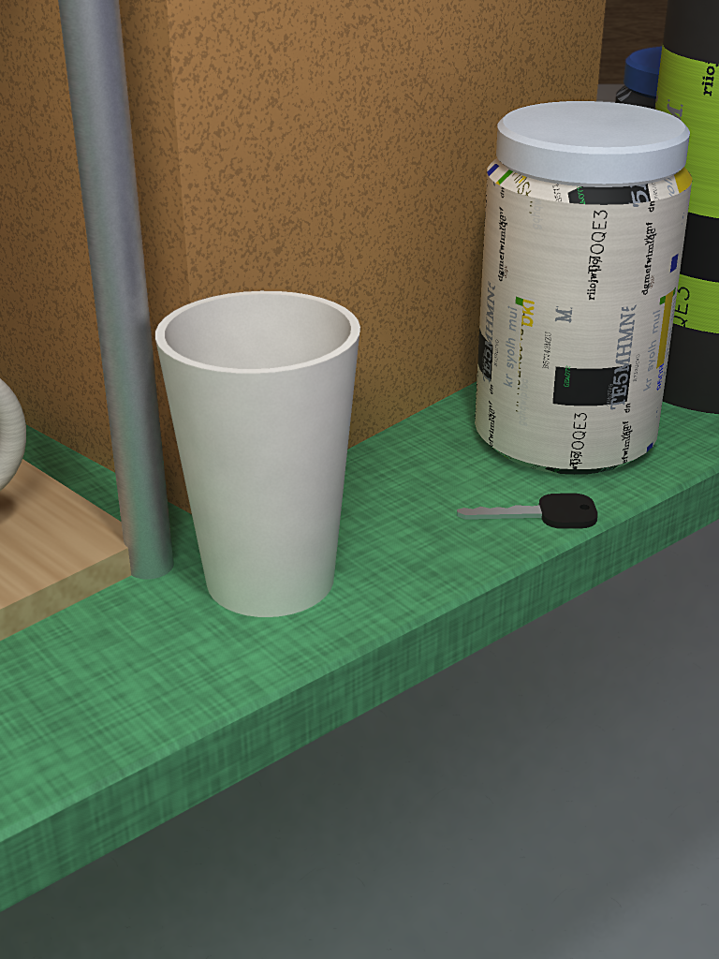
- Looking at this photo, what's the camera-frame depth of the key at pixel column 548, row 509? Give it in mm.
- 492 millimetres
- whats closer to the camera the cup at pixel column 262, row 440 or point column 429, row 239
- the cup at pixel column 262, row 440
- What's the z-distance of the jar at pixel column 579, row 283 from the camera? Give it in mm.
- 473 millimetres
